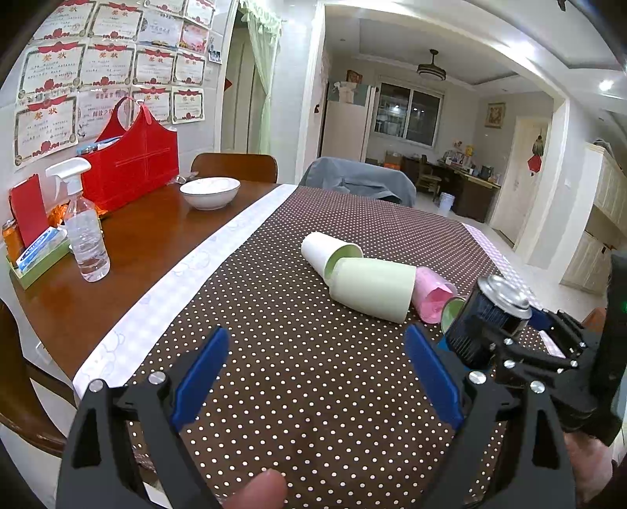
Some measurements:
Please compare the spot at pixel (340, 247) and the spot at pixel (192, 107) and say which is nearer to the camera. The spot at pixel (340, 247).
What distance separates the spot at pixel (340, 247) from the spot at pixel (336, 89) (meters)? Approximately 3.81 m.
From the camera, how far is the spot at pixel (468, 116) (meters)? Approximately 3.57 m.
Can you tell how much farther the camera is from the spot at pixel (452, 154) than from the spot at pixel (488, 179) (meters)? Approximately 0.99 m.
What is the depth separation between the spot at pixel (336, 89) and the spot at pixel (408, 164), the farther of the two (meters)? Approximately 1.13 m.
